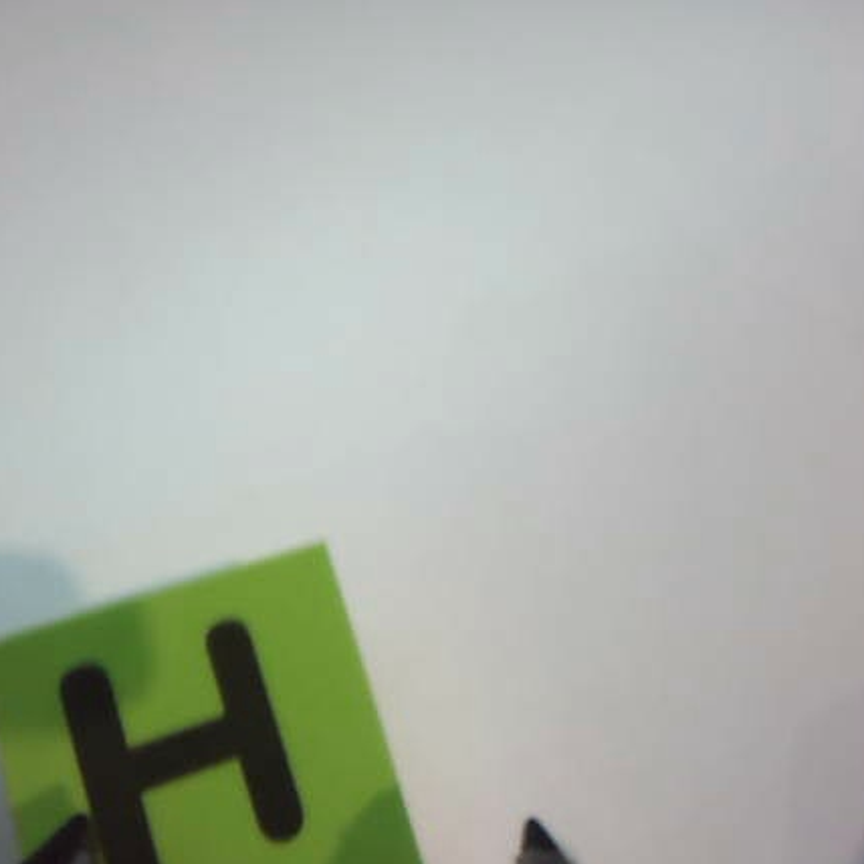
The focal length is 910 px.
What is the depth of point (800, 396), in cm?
22.3
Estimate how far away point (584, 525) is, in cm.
20.1
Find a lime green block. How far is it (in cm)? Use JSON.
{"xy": [198, 737], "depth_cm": 12.5}
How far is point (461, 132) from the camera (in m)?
0.223
